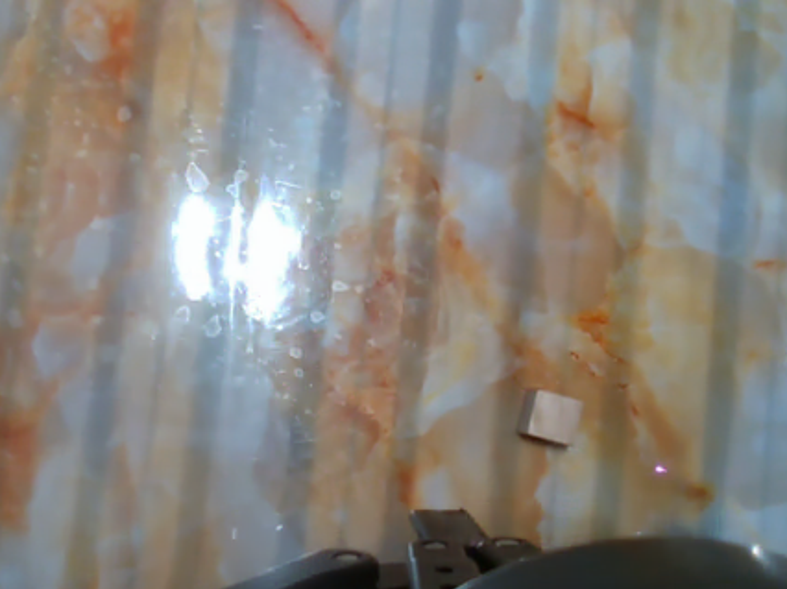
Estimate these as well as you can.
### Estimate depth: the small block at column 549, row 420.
About 351 mm from the camera.

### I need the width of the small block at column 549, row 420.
I'd say 23 mm.

